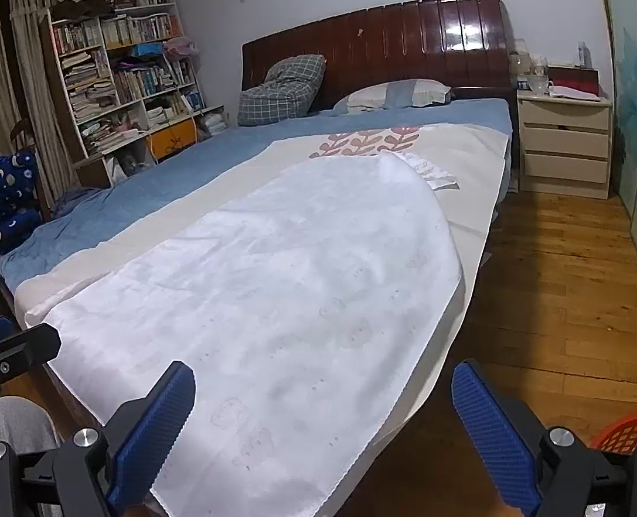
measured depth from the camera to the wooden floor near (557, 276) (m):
1.06
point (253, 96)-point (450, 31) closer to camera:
point (450, 31)
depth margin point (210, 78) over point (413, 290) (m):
2.38
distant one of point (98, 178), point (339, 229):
point (98, 178)
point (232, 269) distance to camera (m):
0.51
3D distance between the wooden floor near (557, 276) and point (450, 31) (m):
1.46
